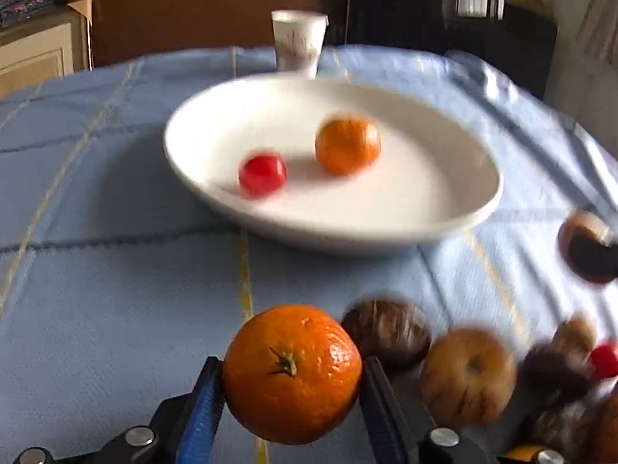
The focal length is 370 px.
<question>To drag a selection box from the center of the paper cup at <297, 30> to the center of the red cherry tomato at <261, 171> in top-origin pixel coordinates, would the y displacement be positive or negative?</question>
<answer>positive</answer>
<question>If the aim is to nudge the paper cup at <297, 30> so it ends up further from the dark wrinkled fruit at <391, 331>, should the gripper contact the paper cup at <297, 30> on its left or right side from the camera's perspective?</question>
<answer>right</answer>
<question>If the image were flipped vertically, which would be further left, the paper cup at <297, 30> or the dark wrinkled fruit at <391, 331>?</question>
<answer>the paper cup</answer>
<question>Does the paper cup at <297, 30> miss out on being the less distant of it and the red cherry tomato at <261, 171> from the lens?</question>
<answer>yes</answer>
